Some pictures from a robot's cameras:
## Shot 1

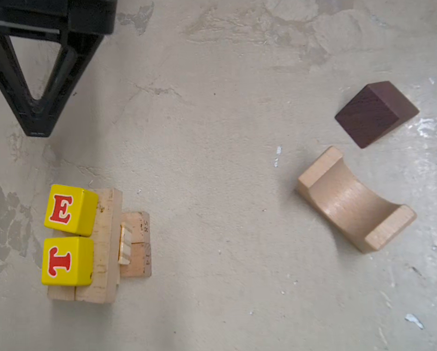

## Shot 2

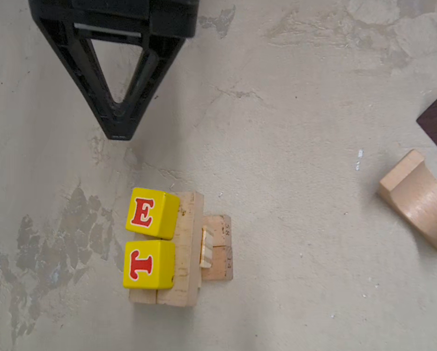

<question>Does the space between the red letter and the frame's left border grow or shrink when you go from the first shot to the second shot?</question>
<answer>Grow.</answer>
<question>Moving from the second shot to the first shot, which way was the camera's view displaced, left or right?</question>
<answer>Right.</answer>
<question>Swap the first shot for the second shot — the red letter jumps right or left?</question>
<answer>Right.</answer>
